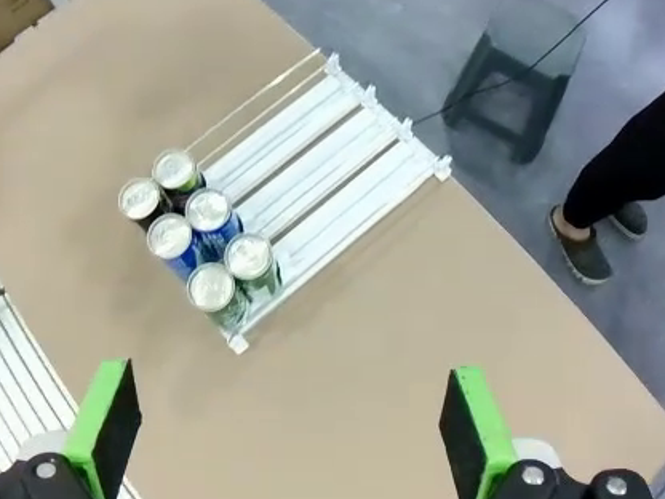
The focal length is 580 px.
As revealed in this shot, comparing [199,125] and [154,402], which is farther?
[199,125]

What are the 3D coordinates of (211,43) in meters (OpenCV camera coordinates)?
(-0.189, -0.326, 0.862)

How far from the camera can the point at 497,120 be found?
5.733ft

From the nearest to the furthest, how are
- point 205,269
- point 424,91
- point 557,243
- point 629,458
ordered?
point 205,269 < point 629,458 < point 557,243 < point 424,91

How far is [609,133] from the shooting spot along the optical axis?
5.992ft

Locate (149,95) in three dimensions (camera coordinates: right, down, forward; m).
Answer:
(-0.280, -0.237, 0.835)

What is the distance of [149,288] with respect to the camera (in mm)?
748

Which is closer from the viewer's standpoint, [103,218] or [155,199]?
[155,199]

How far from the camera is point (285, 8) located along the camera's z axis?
1.944 metres

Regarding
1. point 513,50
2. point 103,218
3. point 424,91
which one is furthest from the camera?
point 424,91

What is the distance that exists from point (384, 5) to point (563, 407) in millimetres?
1660

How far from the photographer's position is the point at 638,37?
194.4 centimetres

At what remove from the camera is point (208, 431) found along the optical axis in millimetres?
695

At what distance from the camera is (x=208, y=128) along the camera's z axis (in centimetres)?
81.6

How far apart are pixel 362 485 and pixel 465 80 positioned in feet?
4.112

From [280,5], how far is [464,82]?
772 millimetres

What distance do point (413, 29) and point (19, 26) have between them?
4.904ft

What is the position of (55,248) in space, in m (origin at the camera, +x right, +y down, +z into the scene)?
(-0.397, 0.002, 0.764)

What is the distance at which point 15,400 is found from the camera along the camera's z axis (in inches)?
32.51

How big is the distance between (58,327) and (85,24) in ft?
1.714

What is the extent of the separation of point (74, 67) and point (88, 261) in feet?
1.125

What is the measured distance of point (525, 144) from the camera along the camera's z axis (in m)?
1.701
